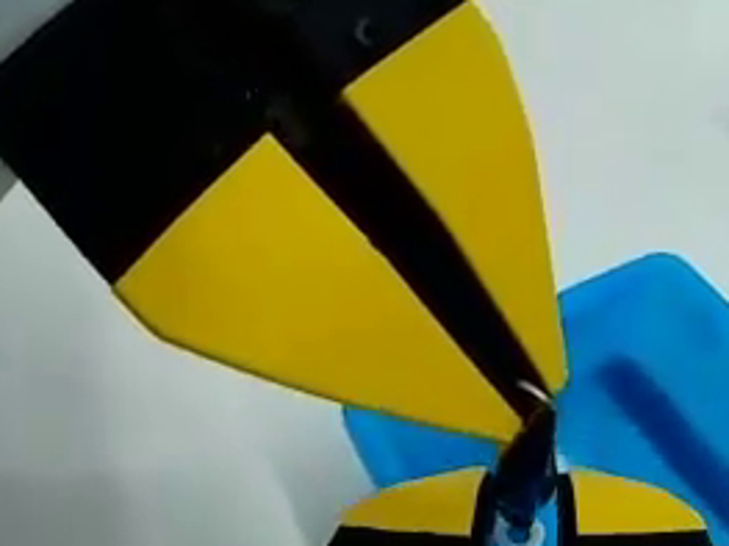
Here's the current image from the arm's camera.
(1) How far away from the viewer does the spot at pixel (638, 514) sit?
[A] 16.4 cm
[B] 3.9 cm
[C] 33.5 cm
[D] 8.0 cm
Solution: [D] 8.0 cm
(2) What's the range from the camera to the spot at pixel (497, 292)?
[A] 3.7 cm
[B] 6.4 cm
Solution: [B] 6.4 cm
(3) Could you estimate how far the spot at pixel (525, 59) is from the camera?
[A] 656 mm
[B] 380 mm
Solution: [B] 380 mm
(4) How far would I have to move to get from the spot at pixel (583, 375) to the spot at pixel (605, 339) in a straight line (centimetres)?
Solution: 1.9 cm
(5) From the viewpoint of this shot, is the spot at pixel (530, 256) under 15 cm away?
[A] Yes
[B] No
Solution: [A] Yes
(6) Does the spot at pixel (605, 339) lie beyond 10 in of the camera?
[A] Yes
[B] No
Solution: [B] No
